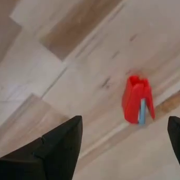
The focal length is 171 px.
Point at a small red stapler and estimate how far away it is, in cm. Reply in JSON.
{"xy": [138, 99], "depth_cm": 13.3}
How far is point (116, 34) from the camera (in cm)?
11.9
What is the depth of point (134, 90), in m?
0.129
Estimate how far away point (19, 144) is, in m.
0.175
